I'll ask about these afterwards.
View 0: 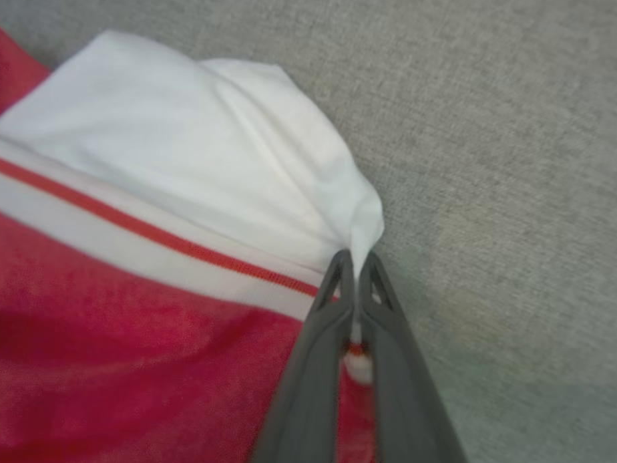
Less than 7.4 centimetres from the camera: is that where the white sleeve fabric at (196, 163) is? no
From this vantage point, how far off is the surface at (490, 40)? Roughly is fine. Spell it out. nine centimetres
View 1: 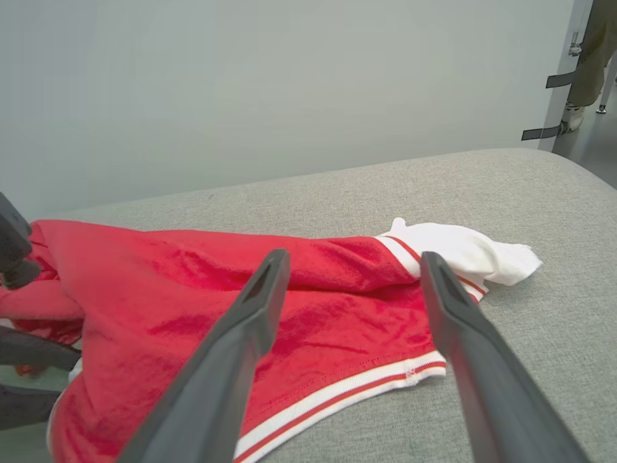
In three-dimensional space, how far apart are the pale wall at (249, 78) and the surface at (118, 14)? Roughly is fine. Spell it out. twenty-one centimetres
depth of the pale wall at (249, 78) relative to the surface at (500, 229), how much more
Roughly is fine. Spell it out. twenty-seven centimetres
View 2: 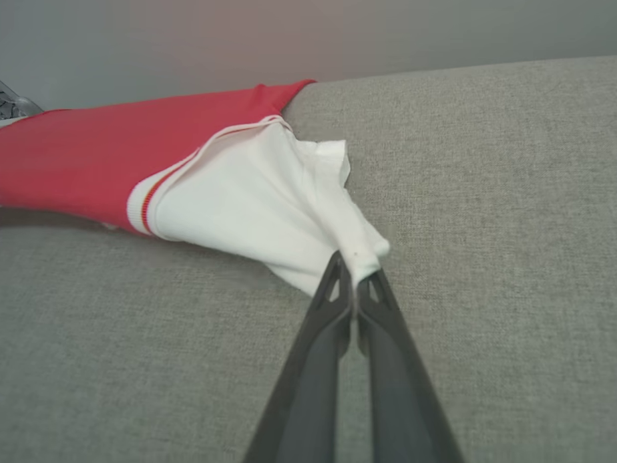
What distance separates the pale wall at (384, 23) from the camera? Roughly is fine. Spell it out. thirty-eight centimetres
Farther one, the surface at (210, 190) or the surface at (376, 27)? the surface at (376, 27)
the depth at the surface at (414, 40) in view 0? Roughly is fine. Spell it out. ten centimetres
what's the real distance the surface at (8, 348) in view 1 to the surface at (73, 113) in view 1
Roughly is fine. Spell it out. fifty-three centimetres
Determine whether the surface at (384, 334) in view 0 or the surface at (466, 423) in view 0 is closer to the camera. the surface at (384, 334) in view 0
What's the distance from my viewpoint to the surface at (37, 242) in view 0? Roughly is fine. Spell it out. twelve centimetres
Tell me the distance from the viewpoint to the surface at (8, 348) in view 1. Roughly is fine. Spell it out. twenty-three centimetres
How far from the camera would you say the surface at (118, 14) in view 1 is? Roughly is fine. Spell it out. fifty centimetres
